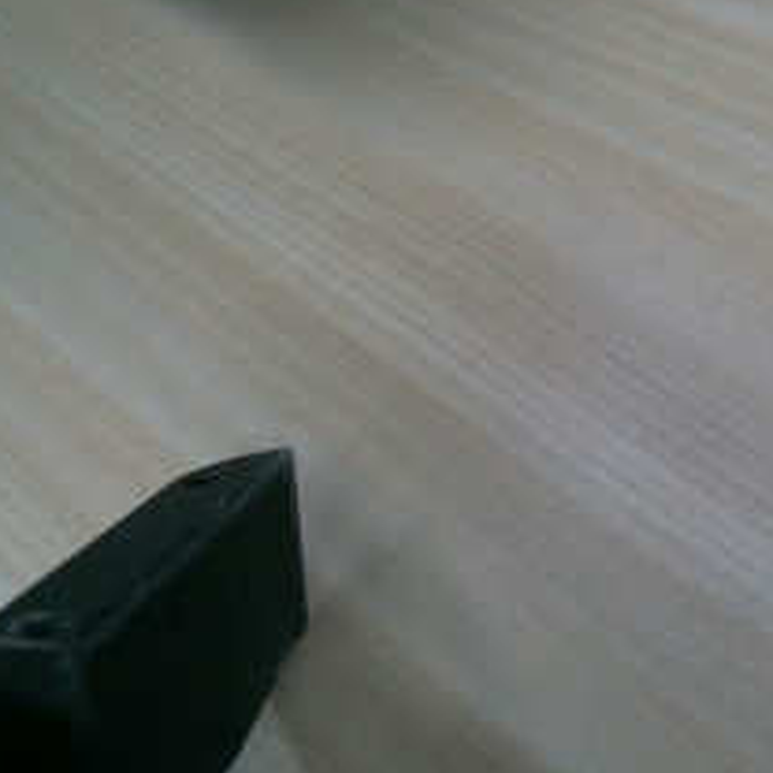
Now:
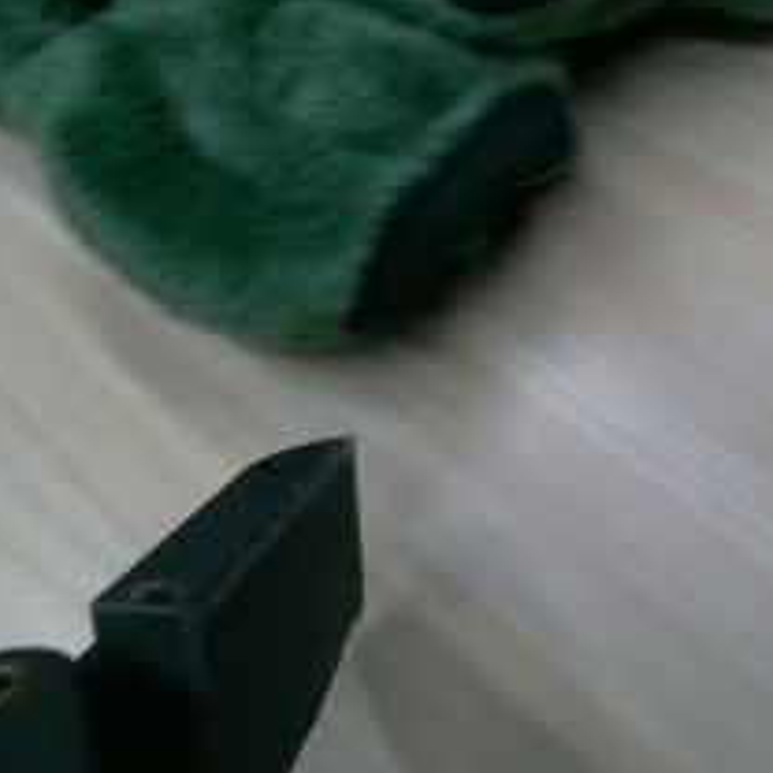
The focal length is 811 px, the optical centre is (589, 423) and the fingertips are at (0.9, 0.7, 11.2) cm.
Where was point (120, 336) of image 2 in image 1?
out of view
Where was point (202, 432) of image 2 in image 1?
[76, 443]
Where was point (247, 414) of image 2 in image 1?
[125, 419]
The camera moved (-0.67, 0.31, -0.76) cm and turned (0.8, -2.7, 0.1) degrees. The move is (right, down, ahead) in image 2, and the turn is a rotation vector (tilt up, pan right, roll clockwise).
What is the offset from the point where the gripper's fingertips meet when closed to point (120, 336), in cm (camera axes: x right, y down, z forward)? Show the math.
In image 1: out of view, so can't triangulate
Estimated depth ~ 12.9 cm
Right of the camera = (x - centre x) * depth / focal length = (120 - 589) * 12.9 / 811 = -7.5 cm
Down from the camera = (y - centre y) * depth / focal length = (336 - 423) * 12.9 / 811 = -1.4 cm
Offset = (right, down, depth) - fingertips = (-7.5, -1.4, 12.9) - (0.9, 0.7, 11.2) = (-8.4, -2.1, 1.7) cm
Between the fingers? no
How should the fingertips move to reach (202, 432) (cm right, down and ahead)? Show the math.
In image 1: (76, 443)
Lens distortion: small
Without the rotation = (76, 443) rotated by (-0.8, 2.7, -0.1) degrees = (128, 454)
Shift in x = 128 - 202 = -74 px
Pixels from centre = 128 - 589 = -461 px
Depth = (focal length * move right - pixels from centre * move ahead) / shift = (811 * (-0.67) - (-461) * (-0.76)) / (-74) = (-543.37 - 350.36) / (-74) = -893.73 / (-74) = 12.1 cm
Right of the camera = (x - centre x) * depth / focal length = (202 - 589) * 12.1 / 811 = -5.8 cm
Down from the camera = (y - centre y) * depth / focal length = (432 - 423) * 12.1 / 811 = 0.1 cm
Offset = (right, down, depth) - fingertips = (-5.8, 0.1, 12.1) - (0.9, 0.7, 11.2) = (-6.7, -0.6, 0.9) cm
Between the fingers? no
